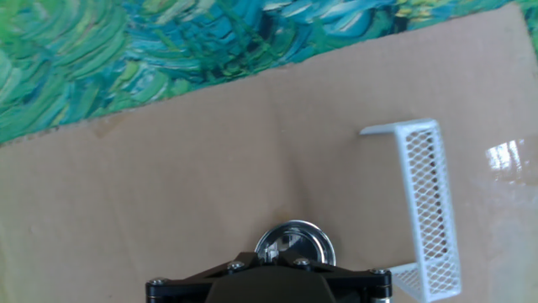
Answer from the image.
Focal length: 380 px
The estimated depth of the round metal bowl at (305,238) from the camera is 10.7 inches.
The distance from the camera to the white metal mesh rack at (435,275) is 9.7 inches.
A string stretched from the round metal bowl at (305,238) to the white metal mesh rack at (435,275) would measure 3.4 inches.
